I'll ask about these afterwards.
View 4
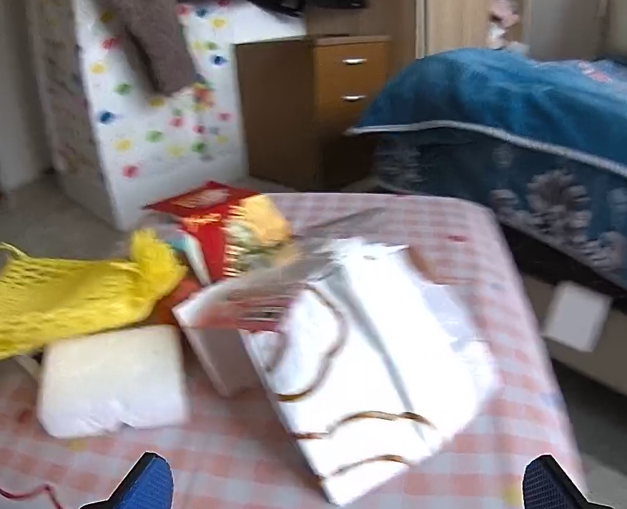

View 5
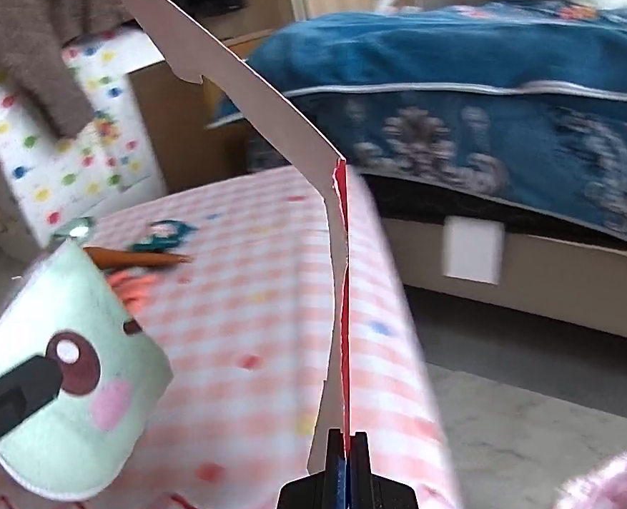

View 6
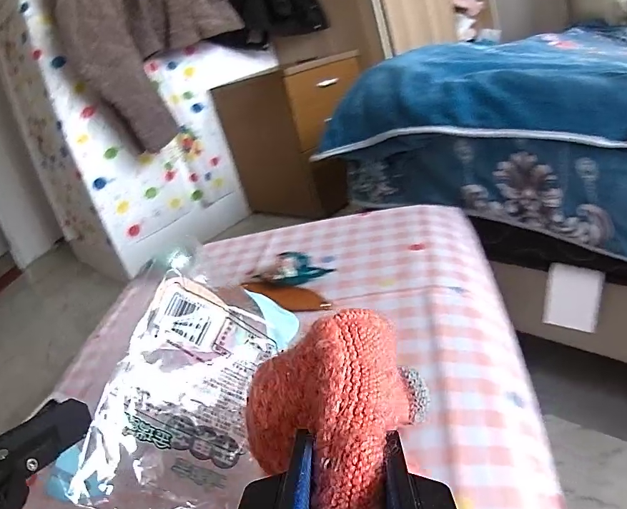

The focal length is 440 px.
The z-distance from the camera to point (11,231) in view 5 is 157.6 cm.
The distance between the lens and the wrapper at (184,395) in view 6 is 17.4 cm.
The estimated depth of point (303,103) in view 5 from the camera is 60.8 cm.
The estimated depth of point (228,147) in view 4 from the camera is 176.8 cm.
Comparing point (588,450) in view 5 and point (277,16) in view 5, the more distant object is point (277,16) in view 5.
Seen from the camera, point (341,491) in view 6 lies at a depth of 9.3 cm.
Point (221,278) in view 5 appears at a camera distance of 36.7 cm.
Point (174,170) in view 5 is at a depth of 174.7 cm.
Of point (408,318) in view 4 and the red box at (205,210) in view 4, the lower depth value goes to point (408,318) in view 4.
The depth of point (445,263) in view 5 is 67.3 cm.
